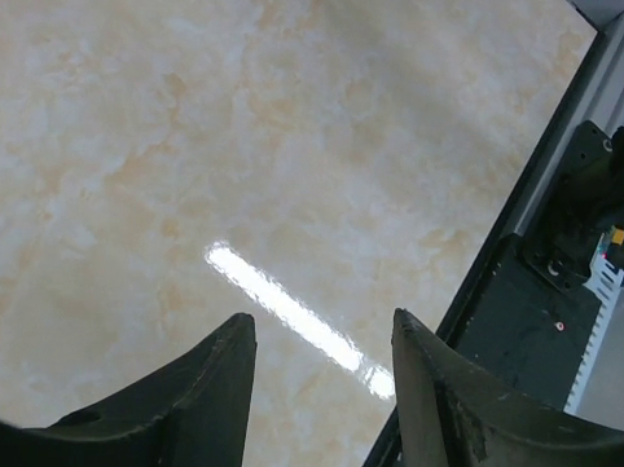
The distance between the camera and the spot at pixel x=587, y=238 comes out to 47.3 cm.
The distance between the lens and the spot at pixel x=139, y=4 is 39.2 cm.
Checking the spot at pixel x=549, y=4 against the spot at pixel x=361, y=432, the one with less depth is the spot at pixel x=361, y=432.
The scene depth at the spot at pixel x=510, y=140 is 49.7 cm.
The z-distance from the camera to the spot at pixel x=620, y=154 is 40.8 cm.
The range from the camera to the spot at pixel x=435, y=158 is 45.5 cm.
